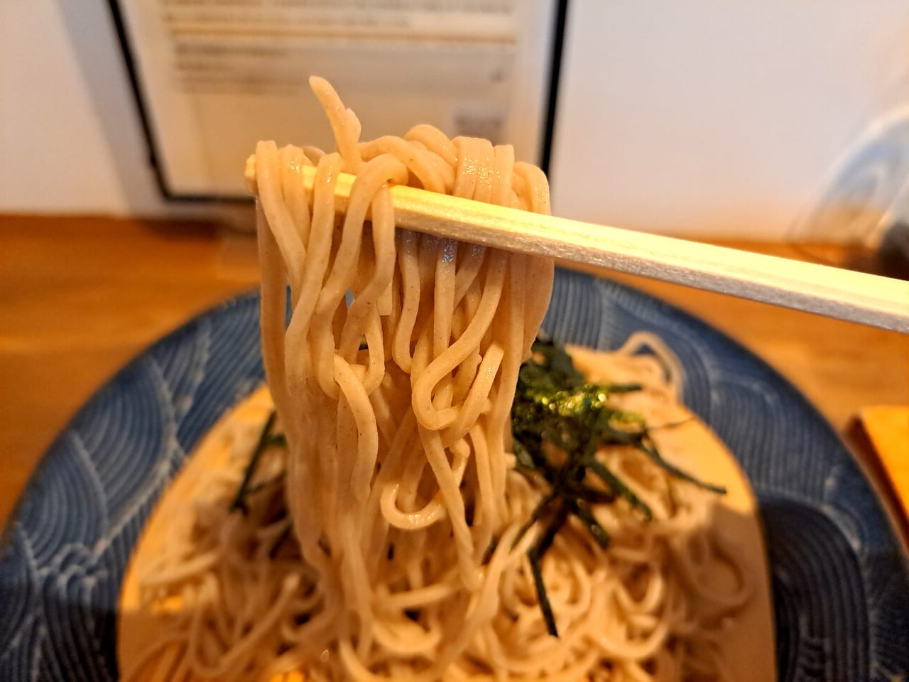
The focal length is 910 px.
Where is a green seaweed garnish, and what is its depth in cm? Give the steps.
Position in the image: (577, 445)
Opposite edges: (555, 636), (561, 347)
Size in the image = sqrt((561 - 555)^2 + (636 - 347)^2) = 289 px
True size ≈ 5.8 cm
Depth = focal length * true size / size in the image = 910 * 5.8 / 289 = 18.3 cm
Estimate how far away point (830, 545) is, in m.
0.193
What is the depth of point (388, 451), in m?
0.154
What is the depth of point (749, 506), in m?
0.203
